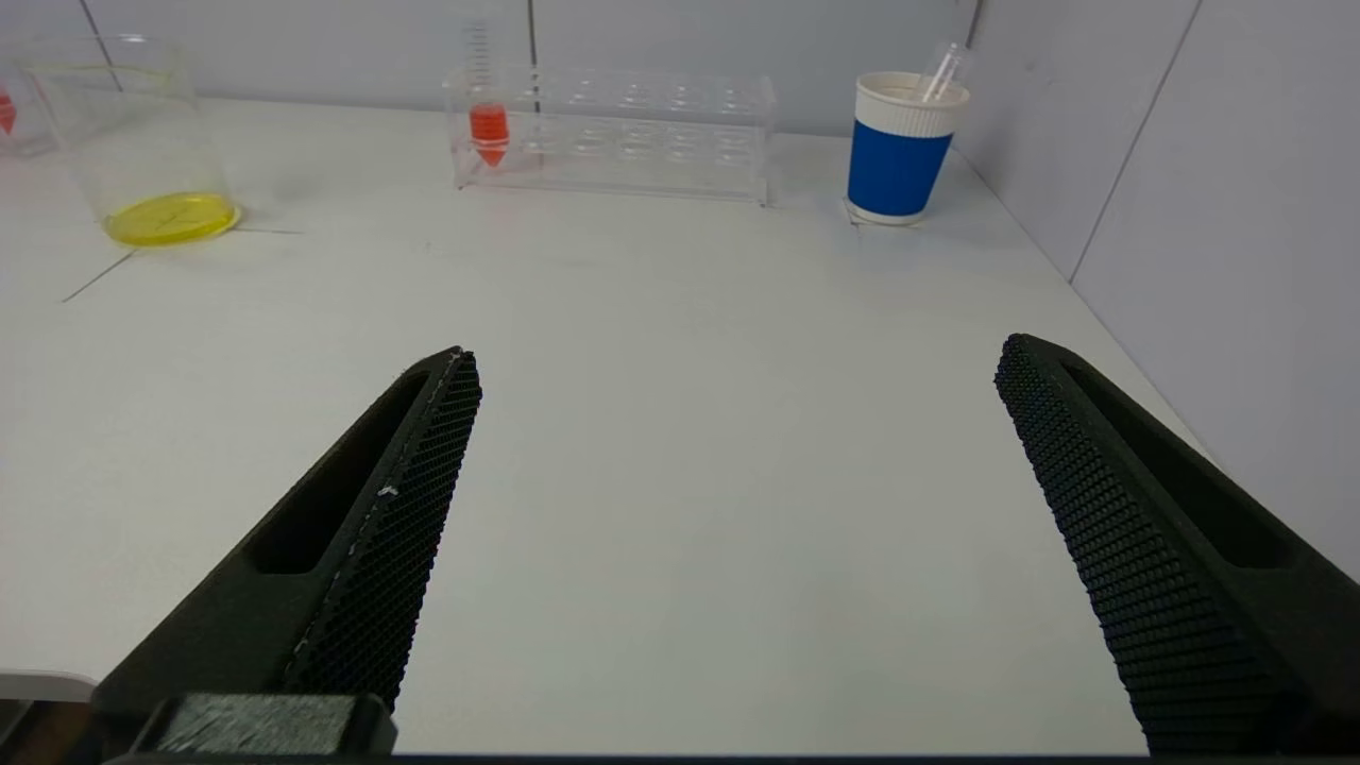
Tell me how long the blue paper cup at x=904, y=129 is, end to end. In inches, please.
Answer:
4.4
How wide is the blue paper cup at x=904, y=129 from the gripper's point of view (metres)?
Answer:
0.063
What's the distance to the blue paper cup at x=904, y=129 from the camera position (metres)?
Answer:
0.457
